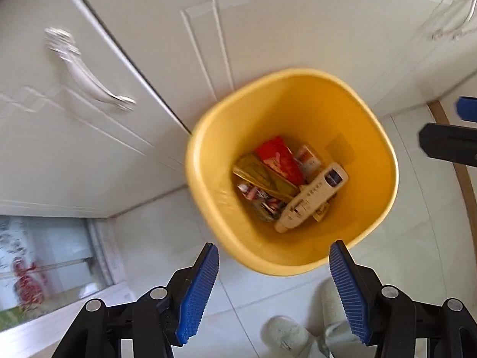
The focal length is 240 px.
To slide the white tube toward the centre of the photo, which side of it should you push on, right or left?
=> right
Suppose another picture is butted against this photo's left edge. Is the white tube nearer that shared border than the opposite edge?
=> no
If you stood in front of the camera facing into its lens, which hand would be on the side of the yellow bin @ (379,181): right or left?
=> left
